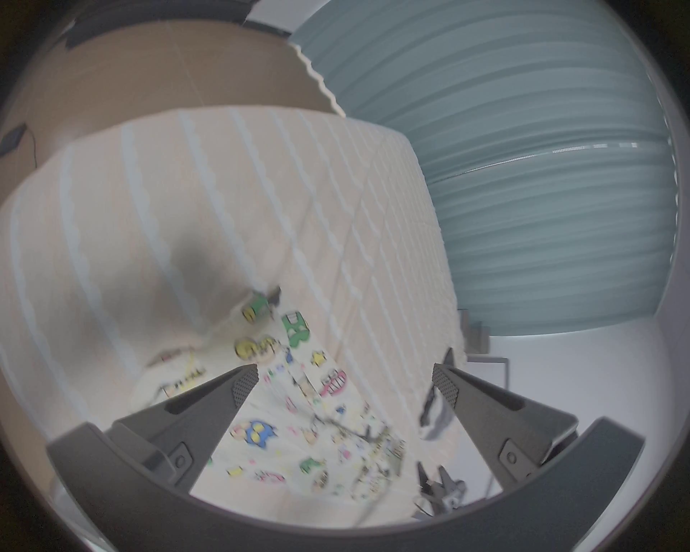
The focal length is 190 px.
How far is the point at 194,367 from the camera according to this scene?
136 mm

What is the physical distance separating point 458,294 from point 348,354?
1.644 metres

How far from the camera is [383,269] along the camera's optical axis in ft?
1.461

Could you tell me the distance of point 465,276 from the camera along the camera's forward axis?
1425mm

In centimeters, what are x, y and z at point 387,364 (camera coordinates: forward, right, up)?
(41.7, 10.4, -21.4)

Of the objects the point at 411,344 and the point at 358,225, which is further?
the point at 411,344

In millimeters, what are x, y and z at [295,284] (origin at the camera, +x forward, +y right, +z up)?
(249, -67, -11)

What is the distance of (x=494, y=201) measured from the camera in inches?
39.29

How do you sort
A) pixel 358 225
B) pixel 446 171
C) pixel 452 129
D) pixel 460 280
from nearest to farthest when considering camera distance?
pixel 358 225
pixel 452 129
pixel 446 171
pixel 460 280

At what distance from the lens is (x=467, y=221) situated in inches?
46.35

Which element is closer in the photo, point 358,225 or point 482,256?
point 358,225

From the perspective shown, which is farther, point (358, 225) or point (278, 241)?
point (358, 225)

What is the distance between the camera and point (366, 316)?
366 millimetres

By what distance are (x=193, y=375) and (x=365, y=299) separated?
305 mm

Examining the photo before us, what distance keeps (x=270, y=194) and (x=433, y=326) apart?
777 millimetres

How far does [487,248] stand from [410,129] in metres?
1.025

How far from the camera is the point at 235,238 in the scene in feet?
0.630

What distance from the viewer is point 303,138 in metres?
0.291

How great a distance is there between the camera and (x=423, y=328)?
0.637 m

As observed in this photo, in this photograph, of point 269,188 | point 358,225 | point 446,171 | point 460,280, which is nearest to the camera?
point 269,188

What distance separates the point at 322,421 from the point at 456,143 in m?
1.461

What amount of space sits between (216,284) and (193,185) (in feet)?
0.370

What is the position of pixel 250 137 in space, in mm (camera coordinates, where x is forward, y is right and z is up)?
(212, -136, 200)
